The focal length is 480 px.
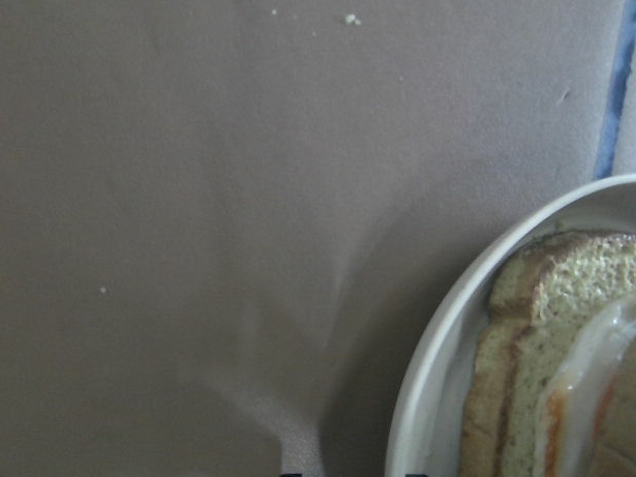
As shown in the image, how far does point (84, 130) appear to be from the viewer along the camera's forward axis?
12.6cm

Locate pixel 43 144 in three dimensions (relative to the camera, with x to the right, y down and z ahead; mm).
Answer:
(-70, -24, 123)

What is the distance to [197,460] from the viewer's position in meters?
0.145

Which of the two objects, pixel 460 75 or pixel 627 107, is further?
pixel 627 107

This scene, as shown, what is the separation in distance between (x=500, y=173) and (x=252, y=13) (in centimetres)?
10.2

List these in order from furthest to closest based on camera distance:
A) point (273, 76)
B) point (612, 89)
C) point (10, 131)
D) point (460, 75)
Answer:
1. point (612, 89)
2. point (460, 75)
3. point (273, 76)
4. point (10, 131)

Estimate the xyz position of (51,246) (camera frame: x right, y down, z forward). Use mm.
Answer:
(-70, 2, 126)

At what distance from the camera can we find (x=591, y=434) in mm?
139

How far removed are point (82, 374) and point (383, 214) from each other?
102 millimetres

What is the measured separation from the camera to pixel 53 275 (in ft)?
0.415

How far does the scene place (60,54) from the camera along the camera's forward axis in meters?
0.123

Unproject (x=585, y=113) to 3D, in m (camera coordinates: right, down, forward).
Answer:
(0.106, -0.050, 0.190)

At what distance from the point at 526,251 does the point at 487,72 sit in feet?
0.213

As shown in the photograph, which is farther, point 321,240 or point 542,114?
point 542,114

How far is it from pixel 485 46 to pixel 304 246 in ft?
0.316

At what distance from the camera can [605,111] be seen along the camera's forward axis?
0.194 meters

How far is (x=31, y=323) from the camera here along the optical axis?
126 millimetres

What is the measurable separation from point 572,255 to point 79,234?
5.88 inches

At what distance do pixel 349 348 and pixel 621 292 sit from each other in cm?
9.4

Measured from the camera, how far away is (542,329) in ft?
0.500

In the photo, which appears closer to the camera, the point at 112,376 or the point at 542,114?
the point at 112,376

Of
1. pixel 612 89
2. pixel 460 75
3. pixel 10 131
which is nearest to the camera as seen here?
pixel 10 131

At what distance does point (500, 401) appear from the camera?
153 millimetres
